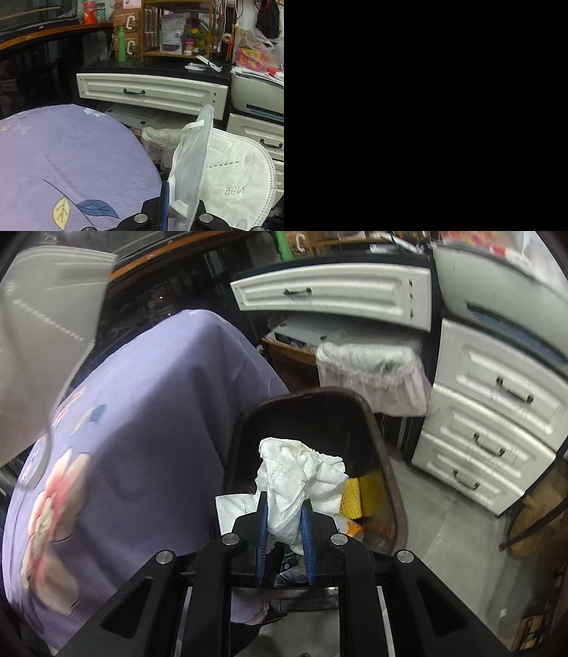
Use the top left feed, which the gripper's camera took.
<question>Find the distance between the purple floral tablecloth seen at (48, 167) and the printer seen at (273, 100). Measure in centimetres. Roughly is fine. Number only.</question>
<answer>67</answer>
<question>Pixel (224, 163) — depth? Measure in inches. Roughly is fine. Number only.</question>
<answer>4</answer>
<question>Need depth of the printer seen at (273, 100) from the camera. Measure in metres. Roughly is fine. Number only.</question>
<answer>0.47</answer>
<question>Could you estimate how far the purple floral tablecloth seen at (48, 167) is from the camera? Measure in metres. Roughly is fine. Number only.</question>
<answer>0.26</answer>
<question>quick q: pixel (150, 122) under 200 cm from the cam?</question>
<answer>yep</answer>
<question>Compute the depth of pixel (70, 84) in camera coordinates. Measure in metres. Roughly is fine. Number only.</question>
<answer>1.46</answer>
